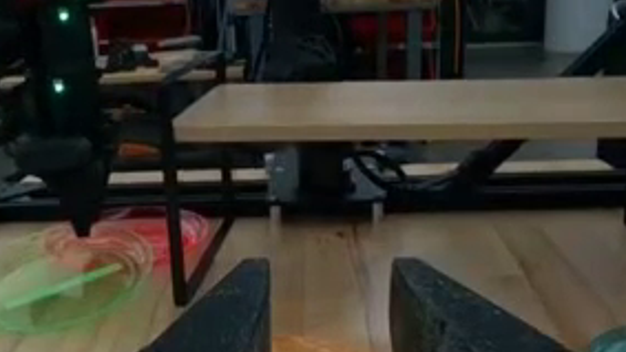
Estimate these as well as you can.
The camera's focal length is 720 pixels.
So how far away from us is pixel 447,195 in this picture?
approximately 79.2 cm
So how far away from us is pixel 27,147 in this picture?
approximately 54.1 cm
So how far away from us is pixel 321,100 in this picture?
approximately 61.0 cm
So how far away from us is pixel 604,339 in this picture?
approximately 49.9 cm
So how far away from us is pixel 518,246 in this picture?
approximately 68.1 cm
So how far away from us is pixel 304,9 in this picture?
approximately 72.5 cm
